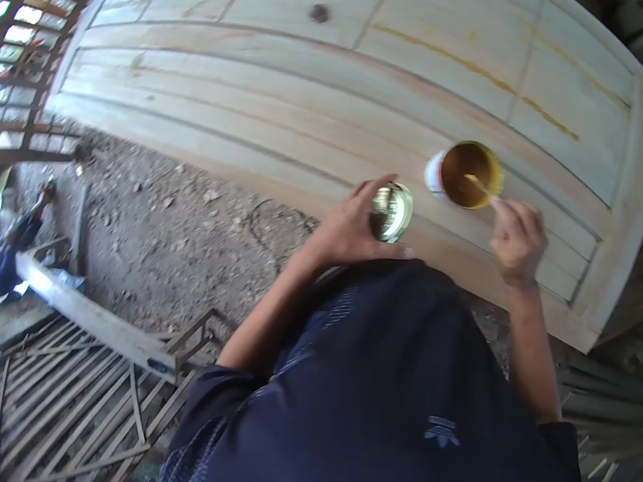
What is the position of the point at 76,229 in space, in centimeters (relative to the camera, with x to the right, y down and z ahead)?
(-196.8, -13.6, 172.0)

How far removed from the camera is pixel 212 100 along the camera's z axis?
537 millimetres

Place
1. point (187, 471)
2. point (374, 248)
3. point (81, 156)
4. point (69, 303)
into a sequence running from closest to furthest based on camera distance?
point (187, 471) → point (374, 248) → point (69, 303) → point (81, 156)

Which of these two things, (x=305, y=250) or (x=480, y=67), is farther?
(x=480, y=67)

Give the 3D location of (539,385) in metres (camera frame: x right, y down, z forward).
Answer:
(0.317, 0.208, 0.297)

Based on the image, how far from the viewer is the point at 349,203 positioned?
399 mm

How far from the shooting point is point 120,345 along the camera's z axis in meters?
1.16

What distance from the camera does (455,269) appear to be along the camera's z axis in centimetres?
51.0

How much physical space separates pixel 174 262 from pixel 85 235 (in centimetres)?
100.1

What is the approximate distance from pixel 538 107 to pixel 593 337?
0.58 metres

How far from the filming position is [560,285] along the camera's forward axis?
18.70 inches

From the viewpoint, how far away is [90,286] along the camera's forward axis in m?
1.83

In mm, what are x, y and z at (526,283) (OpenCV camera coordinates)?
(308, 60, 356)

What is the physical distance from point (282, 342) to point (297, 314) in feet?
0.14

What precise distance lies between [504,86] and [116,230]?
7.163 feet

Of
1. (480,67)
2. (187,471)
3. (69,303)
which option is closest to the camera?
(187,471)

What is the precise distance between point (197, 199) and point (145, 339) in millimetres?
783

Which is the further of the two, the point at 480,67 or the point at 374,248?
the point at 480,67

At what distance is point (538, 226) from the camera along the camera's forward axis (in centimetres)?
32.2

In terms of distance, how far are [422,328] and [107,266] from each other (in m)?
2.24

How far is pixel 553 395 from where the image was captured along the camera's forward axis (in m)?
0.29

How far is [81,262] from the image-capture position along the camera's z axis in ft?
5.90

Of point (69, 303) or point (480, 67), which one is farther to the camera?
point (69, 303)
